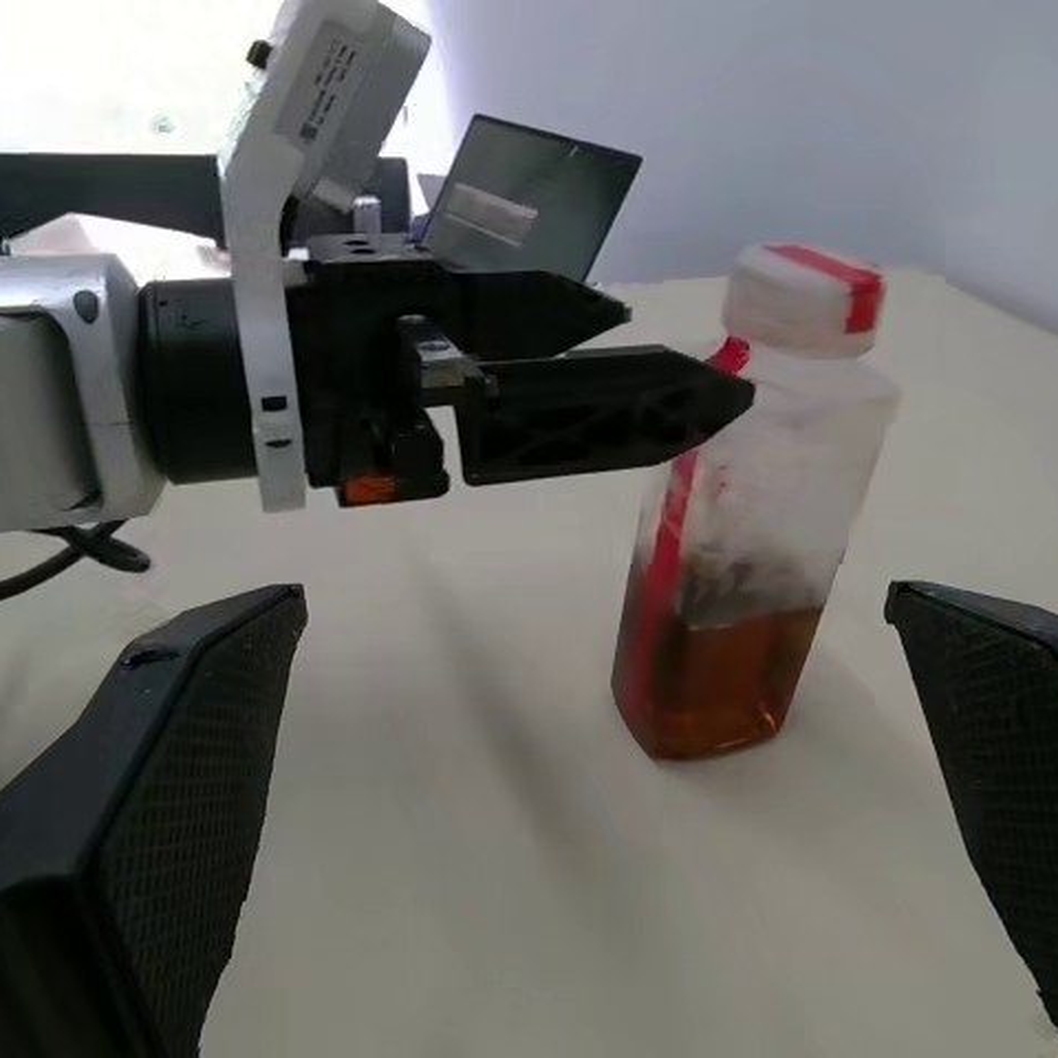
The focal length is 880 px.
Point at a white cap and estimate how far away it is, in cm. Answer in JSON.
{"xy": [803, 298], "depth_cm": 20.0}
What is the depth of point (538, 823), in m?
0.258
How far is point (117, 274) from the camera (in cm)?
18.8
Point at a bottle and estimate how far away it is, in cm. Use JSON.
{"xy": [750, 516], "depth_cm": 23.0}
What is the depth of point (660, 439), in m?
0.207
